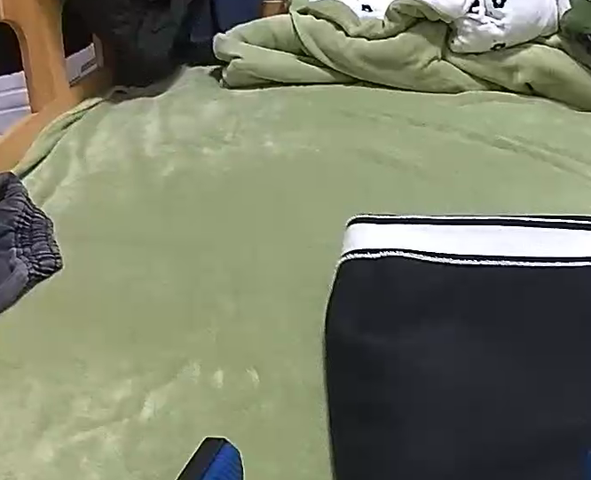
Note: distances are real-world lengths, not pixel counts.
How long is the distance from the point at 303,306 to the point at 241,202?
0.197 m

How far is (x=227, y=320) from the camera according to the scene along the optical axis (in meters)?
0.435

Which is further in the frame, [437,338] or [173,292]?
[173,292]

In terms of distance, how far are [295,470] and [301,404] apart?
54mm

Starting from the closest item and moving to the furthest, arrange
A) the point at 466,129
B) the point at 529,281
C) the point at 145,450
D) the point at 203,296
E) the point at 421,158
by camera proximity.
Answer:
1. the point at 145,450
2. the point at 529,281
3. the point at 203,296
4. the point at 421,158
5. the point at 466,129

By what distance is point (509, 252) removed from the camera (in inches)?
15.89

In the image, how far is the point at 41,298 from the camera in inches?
18.87

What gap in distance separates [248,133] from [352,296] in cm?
44.0

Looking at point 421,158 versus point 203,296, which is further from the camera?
point 421,158

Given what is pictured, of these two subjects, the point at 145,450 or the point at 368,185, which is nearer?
the point at 145,450

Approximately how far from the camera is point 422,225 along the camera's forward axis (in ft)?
1.414

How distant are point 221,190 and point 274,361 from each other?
288mm

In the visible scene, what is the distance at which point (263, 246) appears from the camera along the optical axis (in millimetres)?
524

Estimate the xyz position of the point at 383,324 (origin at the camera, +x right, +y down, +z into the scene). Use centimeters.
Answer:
(6.1, 5.8, 37.0)

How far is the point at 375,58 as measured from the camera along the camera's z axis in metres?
0.892

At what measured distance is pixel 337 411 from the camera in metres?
0.323

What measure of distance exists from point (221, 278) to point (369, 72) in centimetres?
56.1

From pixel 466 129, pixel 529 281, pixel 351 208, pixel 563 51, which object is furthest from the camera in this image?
pixel 563 51

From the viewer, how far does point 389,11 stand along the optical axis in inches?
34.23

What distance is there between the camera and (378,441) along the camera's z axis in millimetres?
287

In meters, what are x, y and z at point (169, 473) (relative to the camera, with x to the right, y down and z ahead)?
(-0.083, 0.140, 0.312)

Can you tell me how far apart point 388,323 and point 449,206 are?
0.794 ft

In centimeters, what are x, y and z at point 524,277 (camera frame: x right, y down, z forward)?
(17.2, 2.7, 38.7)
